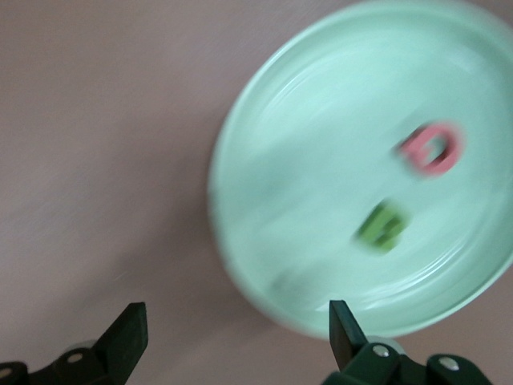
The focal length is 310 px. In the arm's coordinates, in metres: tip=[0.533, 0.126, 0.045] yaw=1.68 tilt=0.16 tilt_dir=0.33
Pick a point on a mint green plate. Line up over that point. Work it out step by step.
Mint green plate: at (307, 160)
Spot straight below the gripper: (238, 284)
Offset right in the picture: about 0.045 m
Offset up in the picture: about 0.070 m
Picture right, in the arm's axes = (cos(yaw), sin(yaw)) = (cos(1.68), sin(1.68)) = (-0.109, 0.994)
Picture up, in the arm's axes = (-sin(yaw), cos(yaw)) = (-0.994, -0.109)
Move = offset right * picture right + offset up * picture up = 0.045 * (-0.109, 0.994) + 0.070 * (-0.994, -0.109) = (-0.074, 0.037) m
New position = tip + move = (0.533, 0.126) + (-0.074, 0.037) = (0.459, 0.163) m
Length of the move = sqrt((-0.074)^2 + 0.037^2) = 0.083 m
Lined up to begin with (within 0.02 m)? 0.083 >= 0.02, so no
